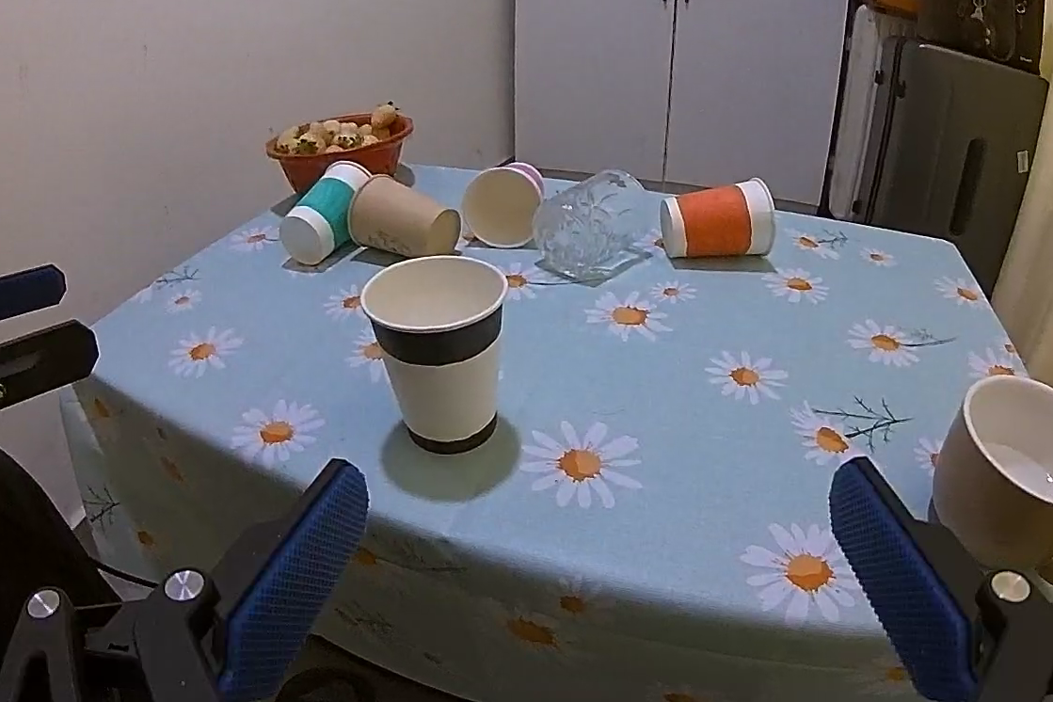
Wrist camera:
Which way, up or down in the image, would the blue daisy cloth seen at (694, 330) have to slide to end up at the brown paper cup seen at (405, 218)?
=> up
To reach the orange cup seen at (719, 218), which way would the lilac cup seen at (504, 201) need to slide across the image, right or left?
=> right
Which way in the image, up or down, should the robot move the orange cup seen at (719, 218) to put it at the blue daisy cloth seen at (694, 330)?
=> down
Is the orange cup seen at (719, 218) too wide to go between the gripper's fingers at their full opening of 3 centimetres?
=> yes
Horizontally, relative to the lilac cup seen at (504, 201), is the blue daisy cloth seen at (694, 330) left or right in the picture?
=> right
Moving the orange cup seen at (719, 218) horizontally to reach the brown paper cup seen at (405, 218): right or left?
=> left
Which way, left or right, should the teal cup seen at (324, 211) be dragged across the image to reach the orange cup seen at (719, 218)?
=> right
